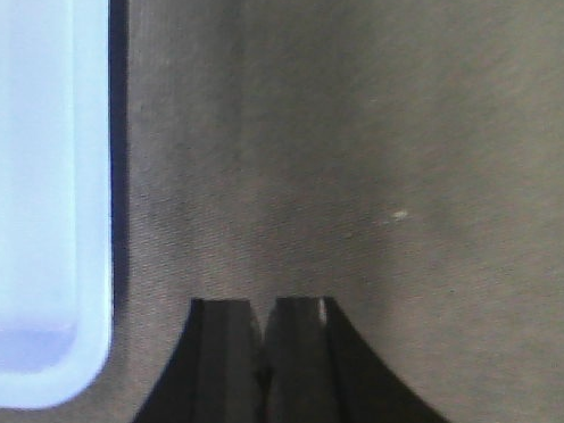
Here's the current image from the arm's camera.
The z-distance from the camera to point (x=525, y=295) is 9.2 inches.
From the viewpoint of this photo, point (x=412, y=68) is 9.3 inches away.
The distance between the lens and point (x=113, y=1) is 8.9 inches.
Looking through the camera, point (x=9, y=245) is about 9.8 inches away.
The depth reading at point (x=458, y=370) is 9.3 inches.
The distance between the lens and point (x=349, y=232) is 9.5 inches.
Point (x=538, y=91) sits 9.0 inches from the camera.
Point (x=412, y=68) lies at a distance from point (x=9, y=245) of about 7.5 inches.
